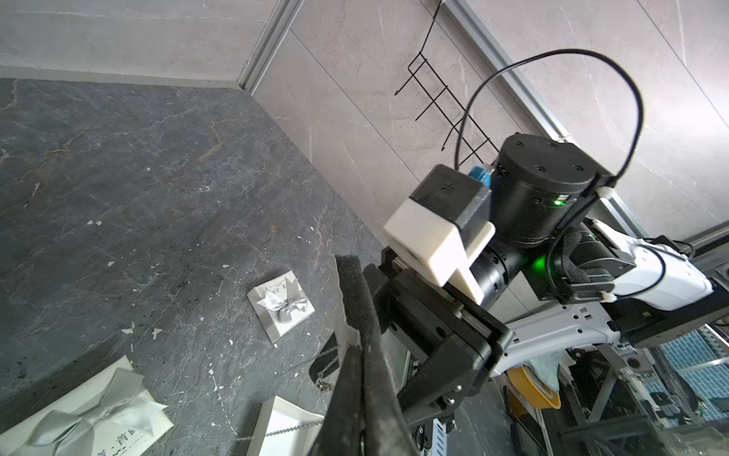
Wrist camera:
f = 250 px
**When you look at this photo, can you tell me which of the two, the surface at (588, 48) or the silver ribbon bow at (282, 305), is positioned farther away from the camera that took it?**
surface at (588, 48)

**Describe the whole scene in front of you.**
A dark grey, veined stone-look surface holds small white gift boxes with ribbon bows, along with an open white box and a thin chain. On the right is a robot arm with black and white parts, cables and green lights, and your dark gripper reaches in from the bottom. Pale marble-look panels form the walls behind.

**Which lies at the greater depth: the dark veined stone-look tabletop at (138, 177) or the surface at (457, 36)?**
surface at (457, 36)

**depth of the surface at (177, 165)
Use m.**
0.419

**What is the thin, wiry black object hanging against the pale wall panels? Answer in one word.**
Rack

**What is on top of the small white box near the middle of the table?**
A silvery-white ribbon bow is on top of it.

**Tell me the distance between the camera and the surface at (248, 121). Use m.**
0.622

